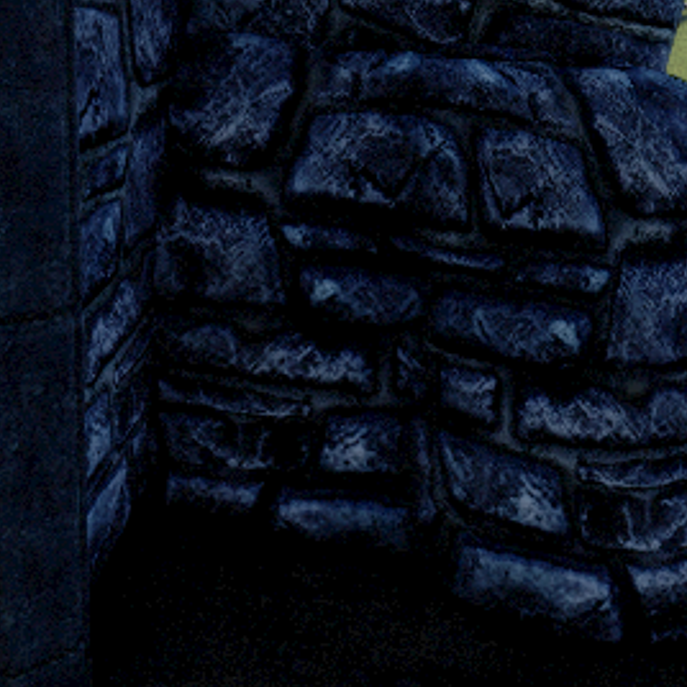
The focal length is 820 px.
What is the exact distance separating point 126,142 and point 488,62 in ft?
6.07

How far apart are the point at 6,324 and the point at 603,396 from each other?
276 centimetres

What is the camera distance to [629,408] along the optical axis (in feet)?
13.2

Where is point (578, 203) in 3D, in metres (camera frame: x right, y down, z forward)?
(1.14, -0.65, 3.95)

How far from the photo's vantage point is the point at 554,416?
4.08 metres

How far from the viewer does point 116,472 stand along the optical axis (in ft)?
14.2

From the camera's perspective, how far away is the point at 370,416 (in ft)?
15.1

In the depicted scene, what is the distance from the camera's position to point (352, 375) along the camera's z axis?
4555 mm

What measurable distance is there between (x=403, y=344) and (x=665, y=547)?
5.85 feet

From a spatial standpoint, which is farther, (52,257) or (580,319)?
(580,319)

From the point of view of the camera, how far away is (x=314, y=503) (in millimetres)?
4699

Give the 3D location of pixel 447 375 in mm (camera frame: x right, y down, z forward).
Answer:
(563, 189, 4303)

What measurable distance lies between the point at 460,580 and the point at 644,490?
3.63ft

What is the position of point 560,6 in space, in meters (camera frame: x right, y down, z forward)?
(1.17, -1.76, 4.50)

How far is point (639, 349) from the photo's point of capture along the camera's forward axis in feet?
13.1

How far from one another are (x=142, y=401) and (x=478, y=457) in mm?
1890

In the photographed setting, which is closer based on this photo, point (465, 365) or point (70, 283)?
point (70, 283)

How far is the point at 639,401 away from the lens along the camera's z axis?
4.03 metres

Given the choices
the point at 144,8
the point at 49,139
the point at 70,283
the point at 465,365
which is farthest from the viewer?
the point at 465,365

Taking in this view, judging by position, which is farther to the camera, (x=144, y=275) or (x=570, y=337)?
(x=144, y=275)

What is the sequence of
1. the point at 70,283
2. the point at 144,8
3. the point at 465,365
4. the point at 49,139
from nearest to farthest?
the point at 49,139 → the point at 70,283 → the point at 144,8 → the point at 465,365

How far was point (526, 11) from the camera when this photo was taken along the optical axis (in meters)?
4.52

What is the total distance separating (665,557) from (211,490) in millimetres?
2588
